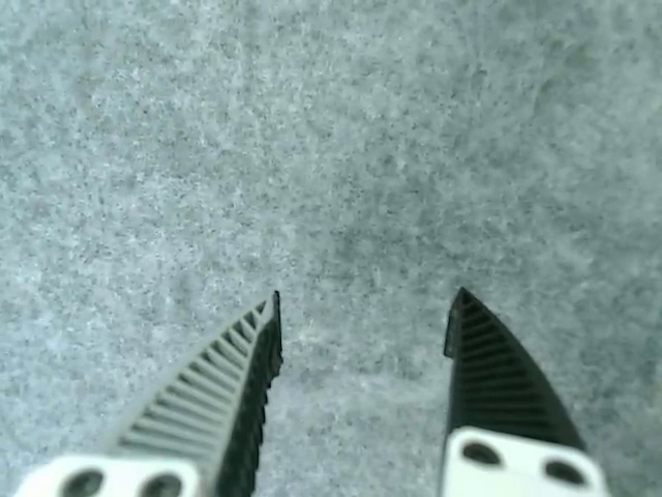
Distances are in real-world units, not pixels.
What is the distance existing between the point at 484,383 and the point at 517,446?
0.019 metres

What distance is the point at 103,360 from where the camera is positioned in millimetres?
168

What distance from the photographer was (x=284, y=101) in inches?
5.91

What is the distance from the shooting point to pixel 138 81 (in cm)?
15.2

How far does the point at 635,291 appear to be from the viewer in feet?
0.497

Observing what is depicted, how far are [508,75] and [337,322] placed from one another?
0.096 meters

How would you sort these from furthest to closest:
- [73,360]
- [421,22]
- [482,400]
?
1. [73,360]
2. [421,22]
3. [482,400]

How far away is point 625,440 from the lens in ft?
0.522

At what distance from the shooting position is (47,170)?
0.520 feet

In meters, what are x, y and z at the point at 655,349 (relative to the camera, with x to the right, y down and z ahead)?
(0.107, 0.032, 0.154)

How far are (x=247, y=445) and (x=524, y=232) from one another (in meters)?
0.108

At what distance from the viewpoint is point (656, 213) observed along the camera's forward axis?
0.147 m

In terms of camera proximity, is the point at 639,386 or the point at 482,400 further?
the point at 639,386

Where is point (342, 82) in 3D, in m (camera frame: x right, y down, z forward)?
(0.004, -0.053, 0.148)

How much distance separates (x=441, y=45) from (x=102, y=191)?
0.393 feet

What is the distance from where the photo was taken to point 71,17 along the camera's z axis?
15.0cm

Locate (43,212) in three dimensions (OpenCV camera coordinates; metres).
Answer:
(-0.098, -0.013, 0.161)

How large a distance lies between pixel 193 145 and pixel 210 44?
0.105 feet

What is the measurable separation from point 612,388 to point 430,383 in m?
0.060

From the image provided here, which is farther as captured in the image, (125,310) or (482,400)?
(125,310)

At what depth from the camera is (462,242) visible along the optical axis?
0.153 meters

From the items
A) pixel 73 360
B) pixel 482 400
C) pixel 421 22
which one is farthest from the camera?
pixel 73 360
